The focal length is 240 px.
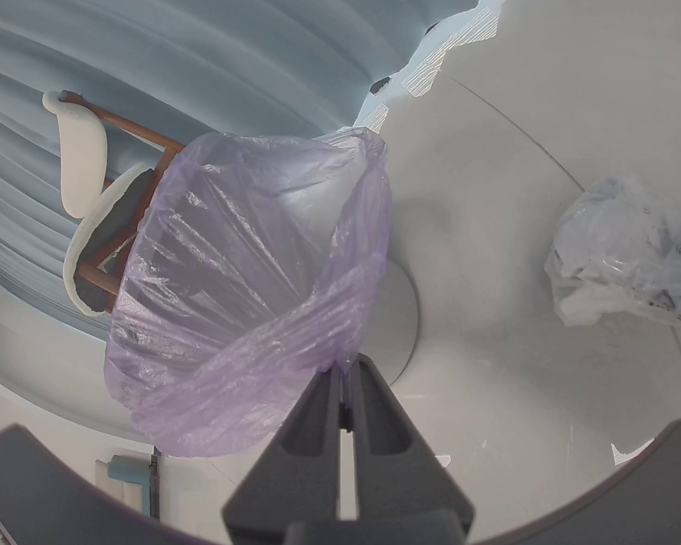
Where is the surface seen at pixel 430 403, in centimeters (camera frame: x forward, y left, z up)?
(20.5, -8.3, -12.5)

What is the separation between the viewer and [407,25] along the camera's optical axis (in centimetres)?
32.9

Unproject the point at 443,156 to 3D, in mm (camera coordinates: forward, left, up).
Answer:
(281, -139, 154)

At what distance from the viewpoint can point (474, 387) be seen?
0.588 ft

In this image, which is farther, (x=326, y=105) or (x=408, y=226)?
(x=326, y=105)

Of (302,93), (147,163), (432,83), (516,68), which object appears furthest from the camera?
(147,163)

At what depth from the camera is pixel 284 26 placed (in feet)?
1.117

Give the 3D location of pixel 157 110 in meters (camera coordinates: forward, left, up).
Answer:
(0.456, 0.498, 0.410)

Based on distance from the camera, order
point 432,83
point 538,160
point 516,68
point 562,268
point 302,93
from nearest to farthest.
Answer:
point 562,268 → point 538,160 → point 516,68 → point 432,83 → point 302,93

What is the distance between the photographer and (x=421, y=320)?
24.5 cm

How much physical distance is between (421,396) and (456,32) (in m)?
0.647

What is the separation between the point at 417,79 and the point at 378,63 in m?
0.098

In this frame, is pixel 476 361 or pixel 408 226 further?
pixel 408 226

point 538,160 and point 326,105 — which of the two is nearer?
point 538,160

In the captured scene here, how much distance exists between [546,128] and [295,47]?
0.491 meters

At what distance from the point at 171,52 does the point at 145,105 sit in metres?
0.159

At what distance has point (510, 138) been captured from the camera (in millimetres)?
204

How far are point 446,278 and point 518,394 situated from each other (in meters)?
0.128

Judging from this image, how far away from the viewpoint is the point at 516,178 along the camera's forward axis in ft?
0.633

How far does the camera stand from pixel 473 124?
0.825ft

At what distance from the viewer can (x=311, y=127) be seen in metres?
0.574

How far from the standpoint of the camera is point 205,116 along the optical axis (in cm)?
45.6

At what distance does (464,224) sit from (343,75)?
45.9 centimetres
